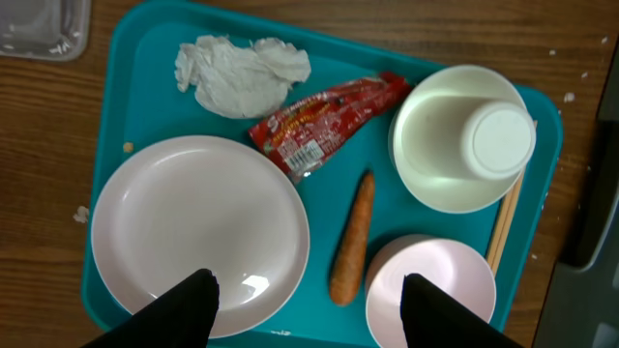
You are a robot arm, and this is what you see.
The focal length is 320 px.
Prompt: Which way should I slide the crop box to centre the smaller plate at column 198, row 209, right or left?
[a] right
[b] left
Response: b

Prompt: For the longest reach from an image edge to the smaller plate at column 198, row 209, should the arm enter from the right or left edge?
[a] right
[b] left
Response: a

